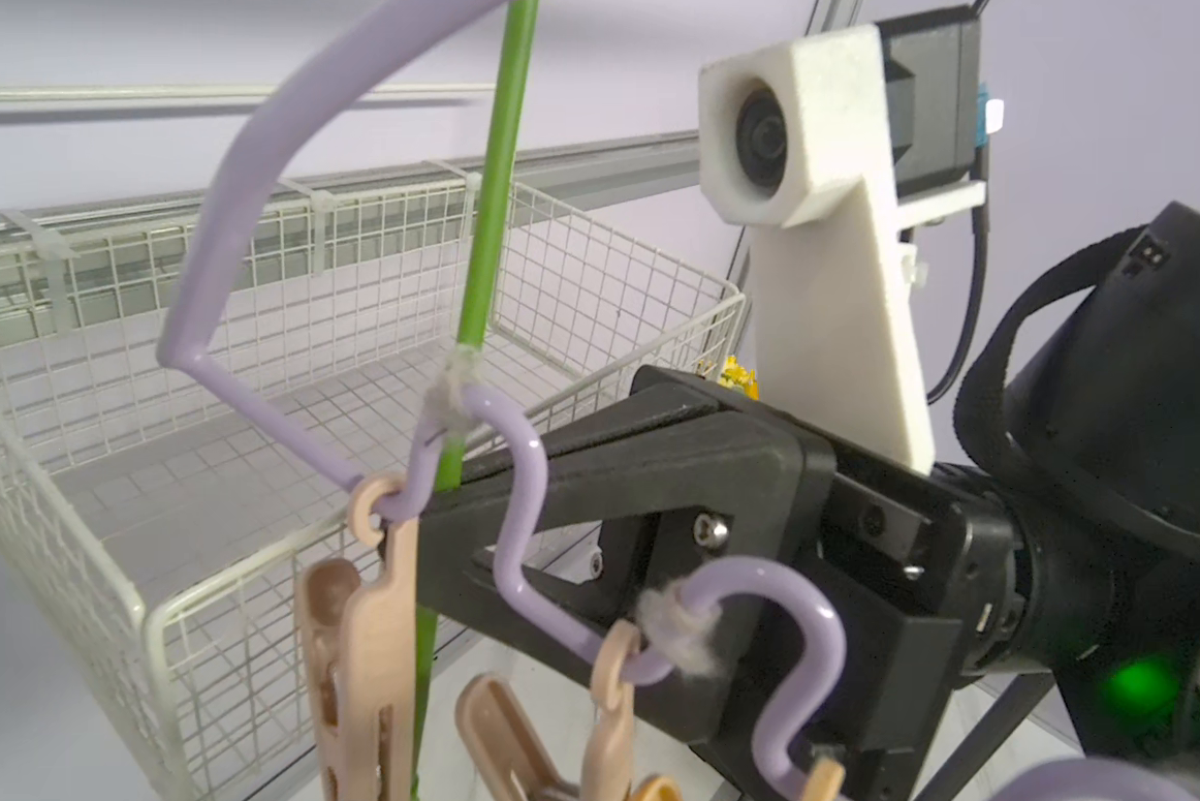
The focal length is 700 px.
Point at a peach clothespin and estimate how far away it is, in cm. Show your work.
Location: (356, 621)
Opposite edges: (306, 672), (414, 674)
Size in pixels = sqrt((414 - 306)**2 + (674 - 672)**2) = 108 px
Physical size ~ 1.7 cm
Depth = focal length * physical size / size in pixels = 700 * 1.7 / 108 = 11.0 cm
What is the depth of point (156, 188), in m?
0.264
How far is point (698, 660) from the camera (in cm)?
14.1
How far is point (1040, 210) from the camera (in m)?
0.594
